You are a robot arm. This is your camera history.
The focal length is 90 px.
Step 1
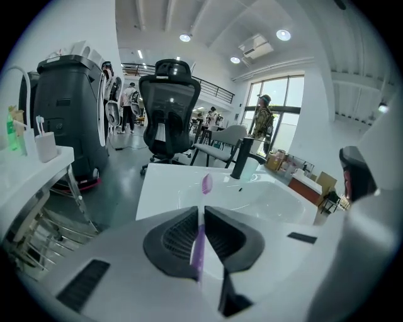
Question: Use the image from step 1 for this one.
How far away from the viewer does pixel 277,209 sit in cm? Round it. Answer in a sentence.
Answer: Pixel 277,209 sits about 37 centimetres away.

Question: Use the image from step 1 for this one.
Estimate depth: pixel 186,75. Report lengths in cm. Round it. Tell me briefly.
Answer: 53 centimetres from the camera.

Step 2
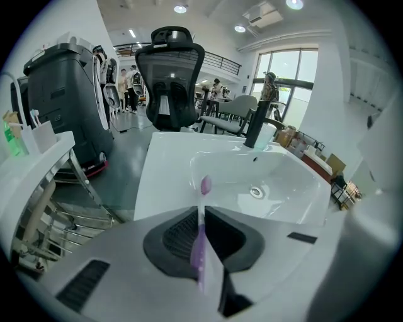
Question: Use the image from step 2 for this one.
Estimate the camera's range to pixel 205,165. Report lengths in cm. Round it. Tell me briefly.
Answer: Maybe 26 centimetres.

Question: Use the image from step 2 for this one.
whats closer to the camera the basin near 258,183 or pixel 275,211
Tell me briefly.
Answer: Pixel 275,211, it seems.

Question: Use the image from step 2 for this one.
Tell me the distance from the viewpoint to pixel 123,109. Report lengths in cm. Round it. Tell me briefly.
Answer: 247 centimetres from the camera.

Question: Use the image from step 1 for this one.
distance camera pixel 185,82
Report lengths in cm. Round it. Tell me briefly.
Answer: Maybe 53 centimetres.

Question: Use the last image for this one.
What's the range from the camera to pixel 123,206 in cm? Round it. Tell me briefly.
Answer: Maybe 49 centimetres.

